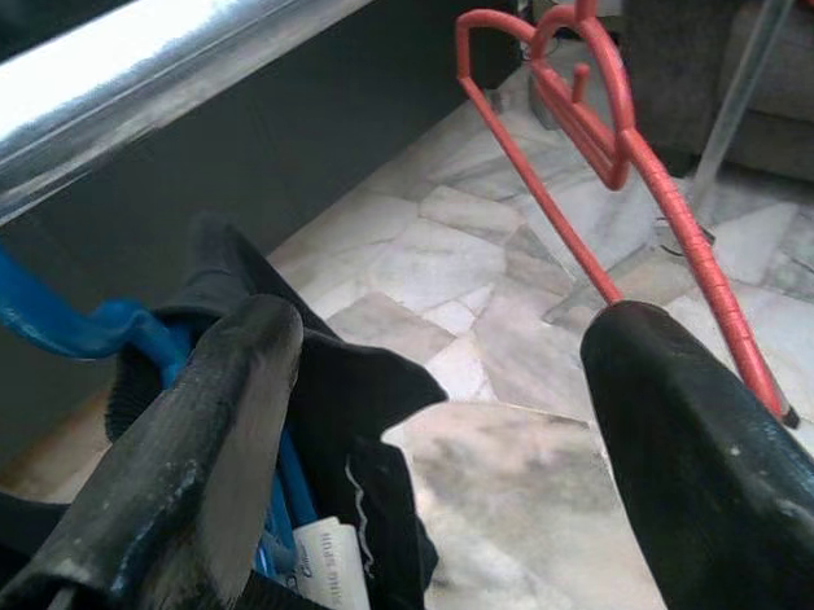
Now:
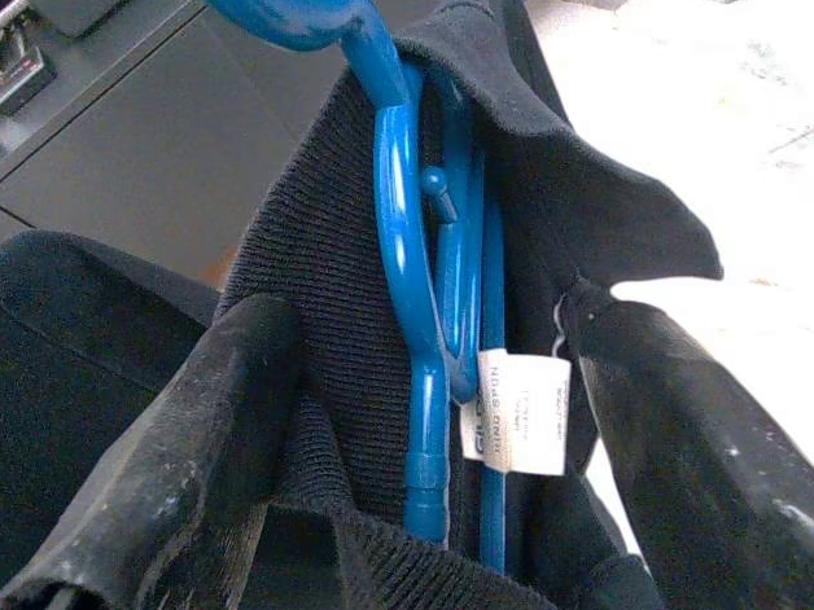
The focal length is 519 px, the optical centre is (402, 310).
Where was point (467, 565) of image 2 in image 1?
on the gripper
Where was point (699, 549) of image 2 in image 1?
on the gripper
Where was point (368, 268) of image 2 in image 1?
hidden
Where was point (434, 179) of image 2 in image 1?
hidden
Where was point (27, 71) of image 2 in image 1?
out of view
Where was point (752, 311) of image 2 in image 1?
[556, 445]
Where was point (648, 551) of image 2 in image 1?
on the gripper
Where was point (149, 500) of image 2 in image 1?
on the gripper
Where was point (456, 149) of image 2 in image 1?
hidden
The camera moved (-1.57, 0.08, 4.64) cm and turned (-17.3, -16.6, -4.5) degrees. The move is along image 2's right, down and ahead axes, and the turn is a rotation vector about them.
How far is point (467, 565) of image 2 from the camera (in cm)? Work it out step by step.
In image 1: it moves with the camera, so can't triangulate
Estimated depth ≈ 7.1 cm
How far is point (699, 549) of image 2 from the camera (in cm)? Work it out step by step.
In image 1: it moves with the camera, so can't triangulate
Estimated depth ≈ 6.0 cm
